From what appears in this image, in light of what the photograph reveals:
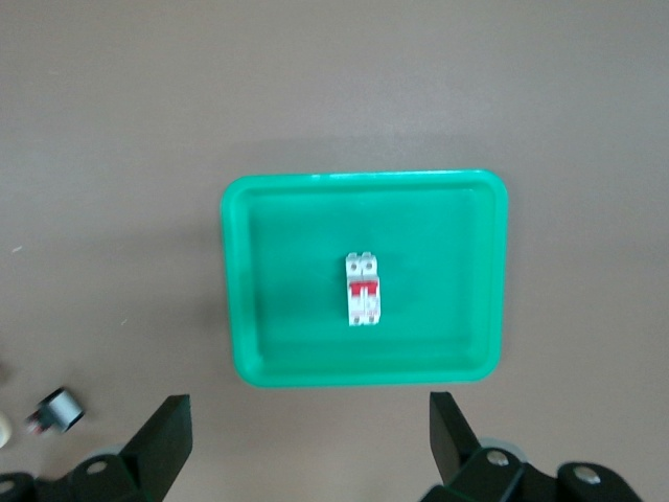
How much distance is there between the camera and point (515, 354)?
20.67 inches

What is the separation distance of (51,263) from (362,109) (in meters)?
0.432

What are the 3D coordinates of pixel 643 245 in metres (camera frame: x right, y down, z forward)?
(0.378, -0.009, 0.495)

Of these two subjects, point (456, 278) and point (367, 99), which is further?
point (456, 278)

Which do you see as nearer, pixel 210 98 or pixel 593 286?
pixel 210 98

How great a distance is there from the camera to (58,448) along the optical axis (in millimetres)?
561

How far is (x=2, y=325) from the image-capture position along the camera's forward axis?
525mm

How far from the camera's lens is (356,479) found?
56.5 centimetres

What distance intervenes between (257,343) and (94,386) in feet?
0.766

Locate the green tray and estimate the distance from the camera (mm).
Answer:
(235,315), 503 mm

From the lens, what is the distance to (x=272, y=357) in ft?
1.739

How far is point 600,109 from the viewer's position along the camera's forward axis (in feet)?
1.522

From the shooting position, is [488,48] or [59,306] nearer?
[488,48]

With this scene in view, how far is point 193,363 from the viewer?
53.3 cm

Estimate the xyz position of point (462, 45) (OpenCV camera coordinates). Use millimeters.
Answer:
(141, -233, 452)

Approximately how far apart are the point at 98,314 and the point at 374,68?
46.0cm

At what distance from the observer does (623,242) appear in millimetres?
495
